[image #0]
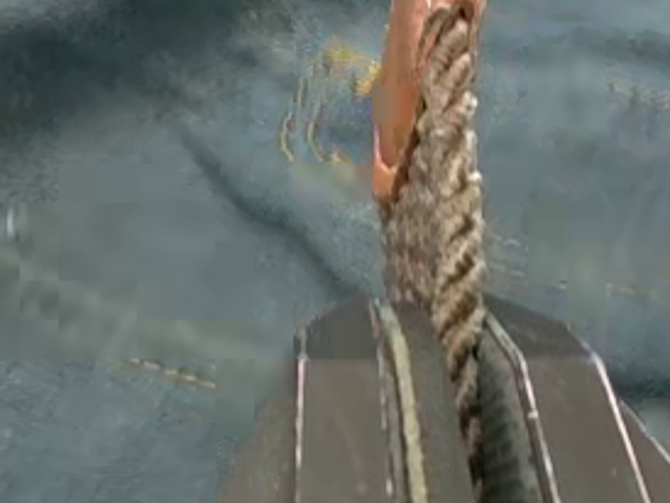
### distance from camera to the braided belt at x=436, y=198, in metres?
About 0.088 m

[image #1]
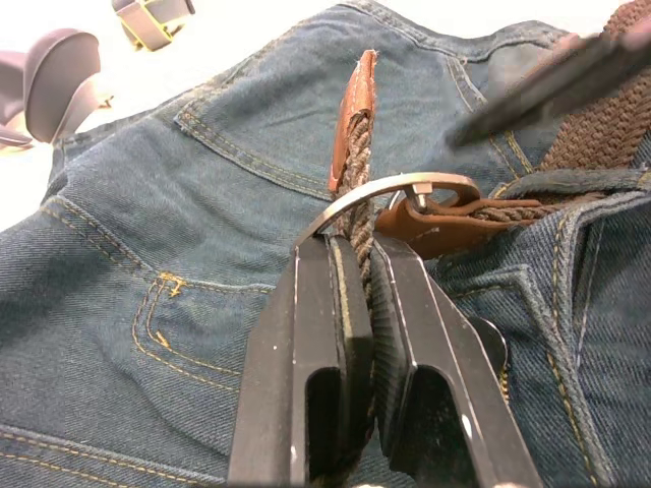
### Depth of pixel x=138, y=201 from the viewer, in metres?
About 0.204 m

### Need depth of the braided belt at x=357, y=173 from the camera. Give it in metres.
About 0.090 m

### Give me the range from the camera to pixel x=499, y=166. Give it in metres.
About 0.173 m

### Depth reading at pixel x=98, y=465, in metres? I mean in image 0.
About 0.161 m

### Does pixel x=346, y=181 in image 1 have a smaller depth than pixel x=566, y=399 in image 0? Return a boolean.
False

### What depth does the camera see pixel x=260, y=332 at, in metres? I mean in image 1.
About 0.064 m

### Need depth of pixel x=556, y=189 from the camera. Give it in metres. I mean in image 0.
About 0.161 m

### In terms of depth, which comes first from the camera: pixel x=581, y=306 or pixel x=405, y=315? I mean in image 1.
Pixel x=405, y=315

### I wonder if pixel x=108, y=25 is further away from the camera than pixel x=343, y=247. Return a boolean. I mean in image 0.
True

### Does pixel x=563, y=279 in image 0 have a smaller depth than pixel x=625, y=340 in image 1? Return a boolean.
False

